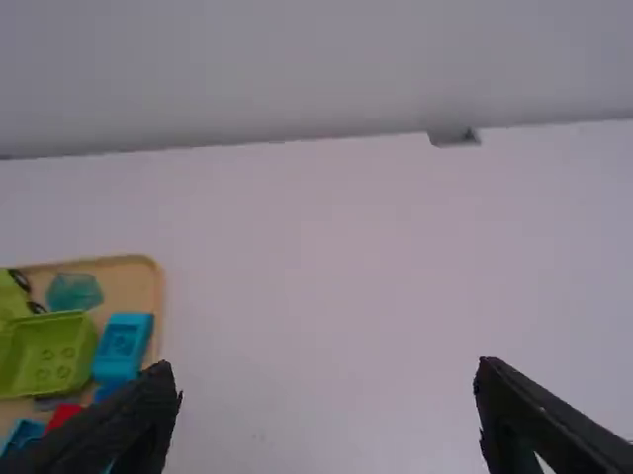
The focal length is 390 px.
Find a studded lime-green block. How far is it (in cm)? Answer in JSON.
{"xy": [48, 356], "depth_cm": 31.0}
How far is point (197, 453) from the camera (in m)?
0.297
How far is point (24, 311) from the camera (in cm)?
34.0
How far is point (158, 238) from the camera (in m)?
0.418
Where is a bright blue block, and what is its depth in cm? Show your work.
Location: (124, 342)
Endpoints: (110, 382), (133, 313)
Span in pixels = √((133 − 110)² + (382 − 313)²) = 73 px
Real span ≈ 6.0 cm
Depth = focal length × real span / span in pixels = 390 × 6.0 / 73 = 32.1 cm
